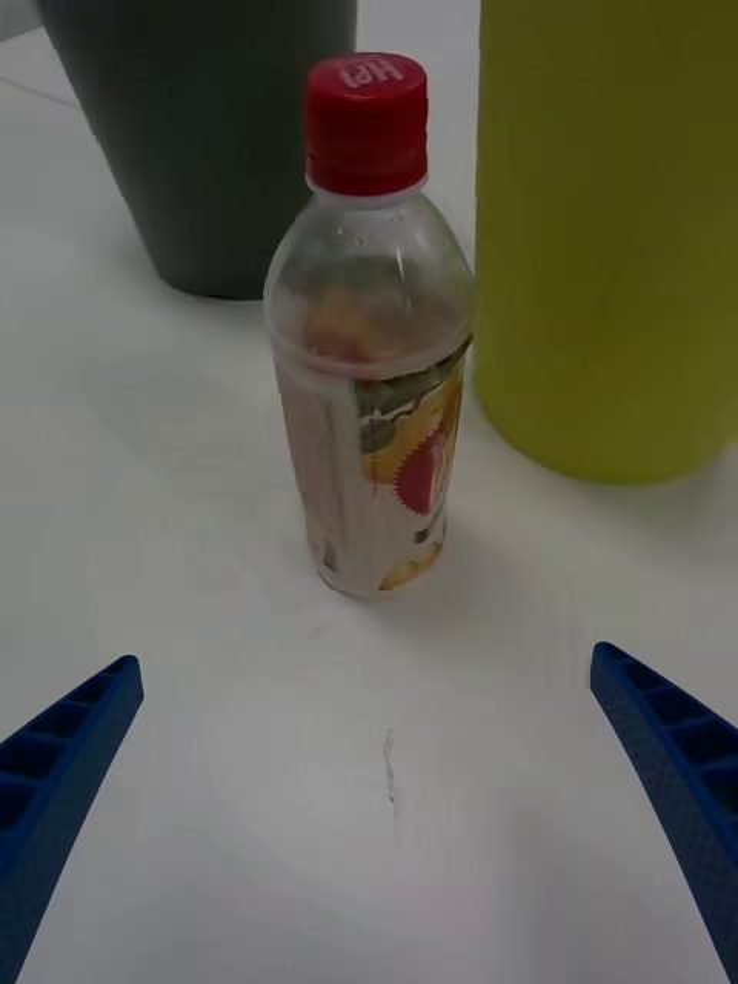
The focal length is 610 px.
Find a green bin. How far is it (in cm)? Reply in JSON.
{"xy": [608, 231], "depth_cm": 21.7}
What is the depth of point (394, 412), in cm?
18.8
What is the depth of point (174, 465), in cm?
34.1
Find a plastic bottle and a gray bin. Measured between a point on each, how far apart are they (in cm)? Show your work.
Plastic bottle: pixel (371, 400), depth ≈ 18.1 cm
Gray bin: pixel (199, 139), depth ≈ 33.8 cm
Gap across the image ≈ 19.8 cm
Depth gap = 33.8 - 18.1 = 15.7 cm
Distance = sqrt(gap across the image^2 + depth gap^2) = sqrt(19.8^2 + 15.7^2) = 25.3 cm
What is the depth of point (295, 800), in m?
0.23
